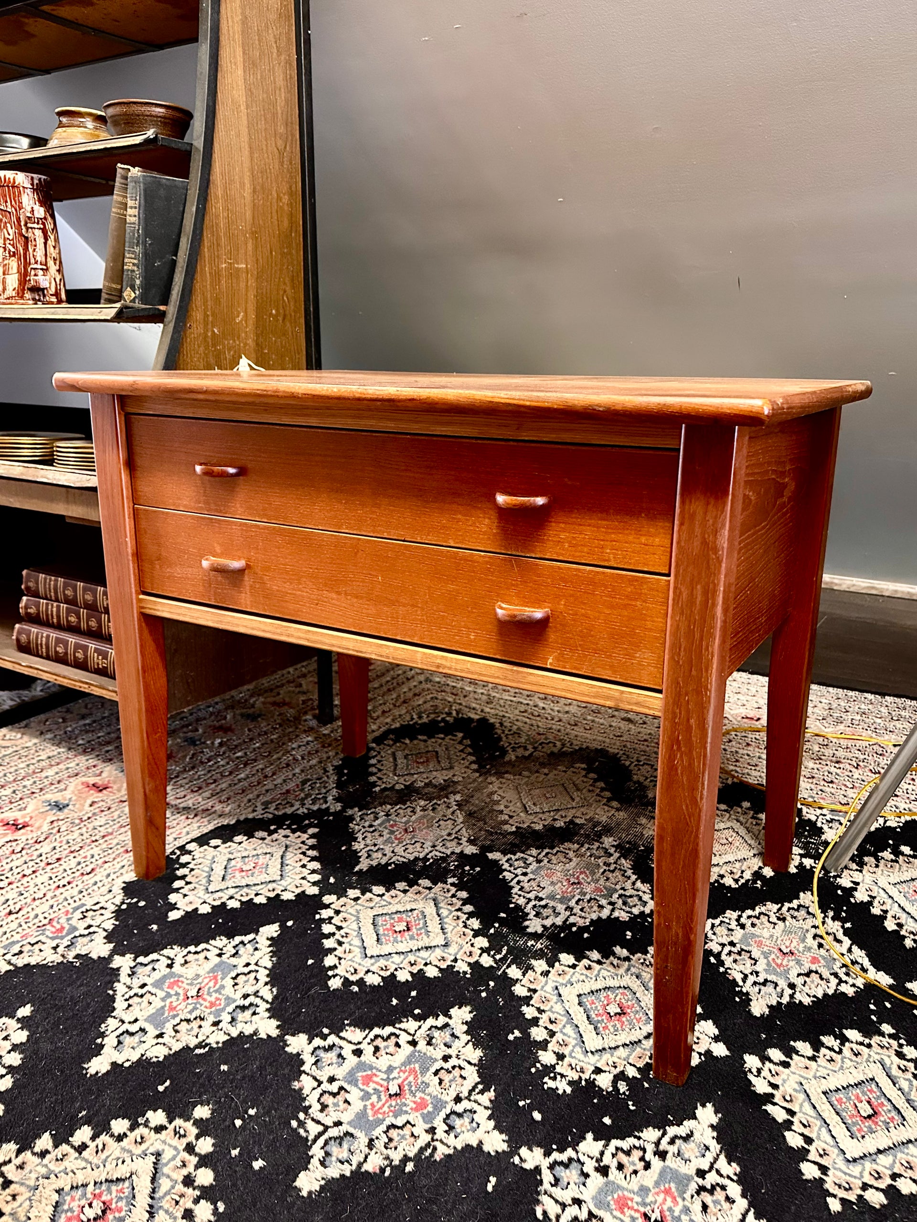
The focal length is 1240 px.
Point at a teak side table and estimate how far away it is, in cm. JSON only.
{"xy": [489, 567], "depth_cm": 124.5}
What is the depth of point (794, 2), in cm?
183.0
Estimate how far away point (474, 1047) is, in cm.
128.0
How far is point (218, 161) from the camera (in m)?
1.73
